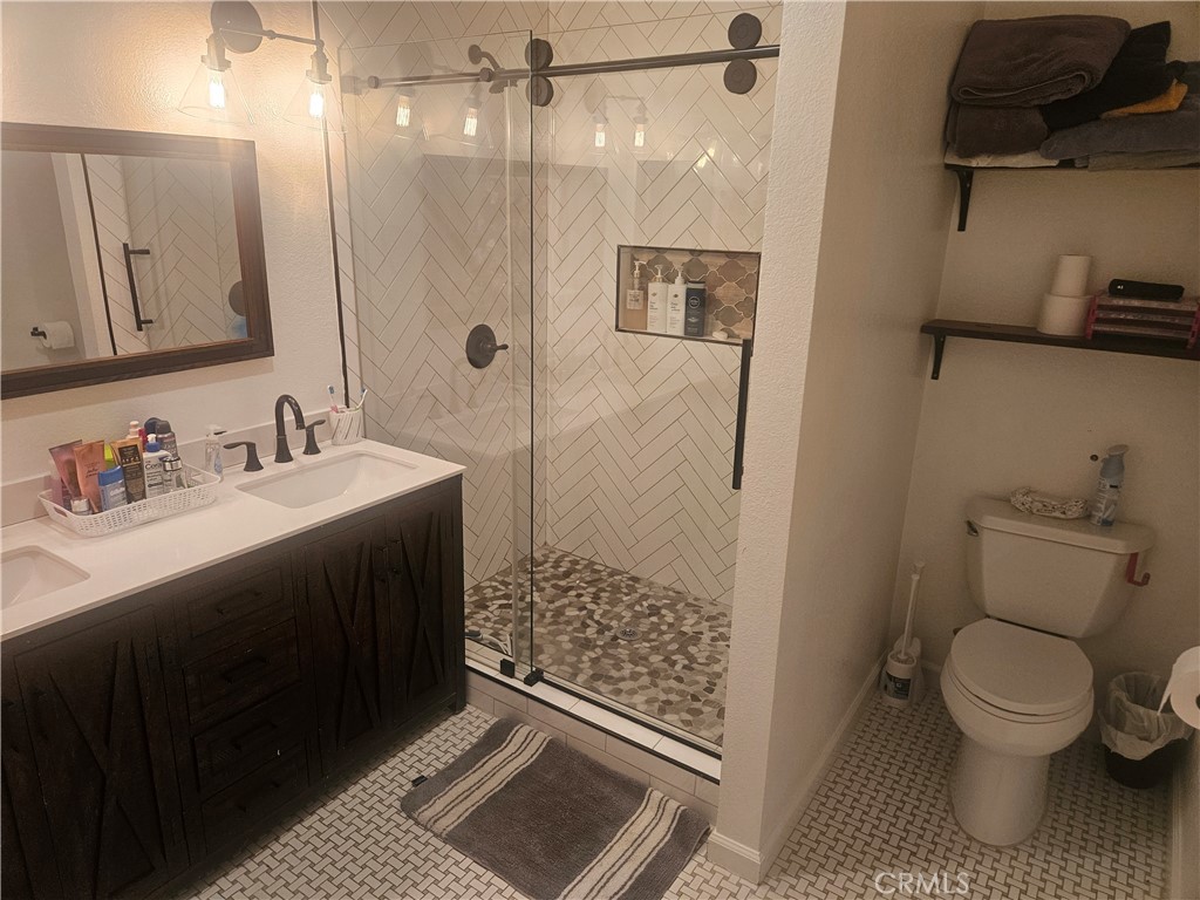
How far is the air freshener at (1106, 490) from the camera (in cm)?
236.5
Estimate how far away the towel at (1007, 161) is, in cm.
224.9
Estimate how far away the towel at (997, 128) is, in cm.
223.7
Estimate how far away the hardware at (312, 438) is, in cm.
250.3
